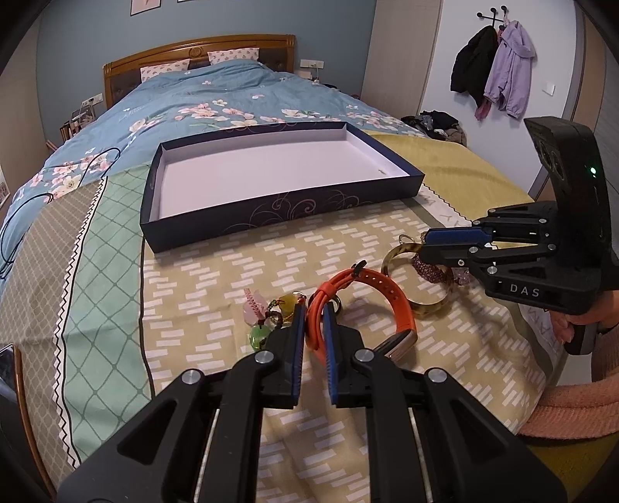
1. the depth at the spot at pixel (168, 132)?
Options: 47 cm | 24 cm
47 cm
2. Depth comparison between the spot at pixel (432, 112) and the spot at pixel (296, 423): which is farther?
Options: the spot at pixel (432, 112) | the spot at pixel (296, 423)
the spot at pixel (432, 112)
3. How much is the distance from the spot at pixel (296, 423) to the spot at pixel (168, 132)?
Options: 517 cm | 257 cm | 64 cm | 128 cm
64 cm
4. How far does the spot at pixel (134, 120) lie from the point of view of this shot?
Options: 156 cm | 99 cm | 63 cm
63 cm
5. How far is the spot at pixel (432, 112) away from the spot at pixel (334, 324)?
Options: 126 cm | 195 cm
195 cm
